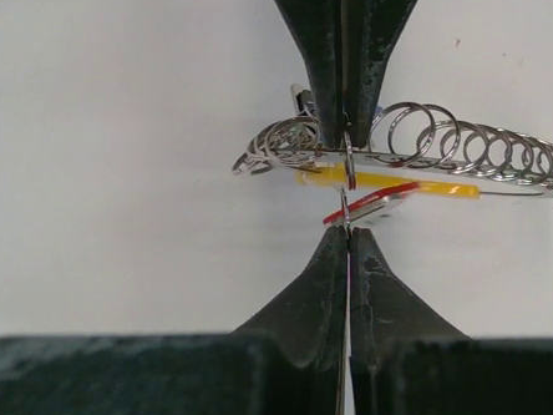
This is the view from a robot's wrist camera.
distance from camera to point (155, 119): 16.1 inches
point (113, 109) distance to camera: 17.0 inches
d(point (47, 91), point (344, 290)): 17.2 inches
